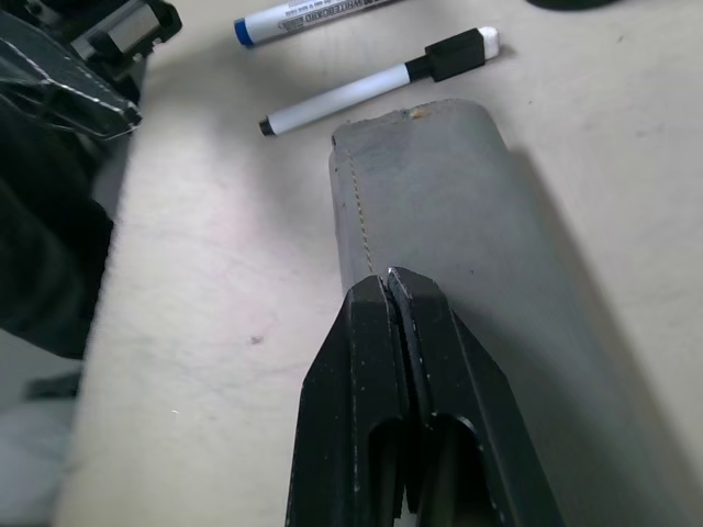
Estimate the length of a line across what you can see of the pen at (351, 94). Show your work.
Physical span ≈ 11.3 cm
Edge pixels: (261, 129), (499, 39)
Span in pixels = √((499 - 261)² + (129 - 39)²) = 254 px
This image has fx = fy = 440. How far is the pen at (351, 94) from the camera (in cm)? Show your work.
Distance = focal length · physical span / span in pixels = 440 · 11.3 / 254 = 19.6 cm
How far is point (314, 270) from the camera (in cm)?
16.5
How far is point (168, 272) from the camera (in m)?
0.19
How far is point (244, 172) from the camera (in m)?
0.20
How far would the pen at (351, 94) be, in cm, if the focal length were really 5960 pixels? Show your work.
Distance = focal length · physical span / span in pixels = 5960 · 11.3 / 254 = 265.1 cm
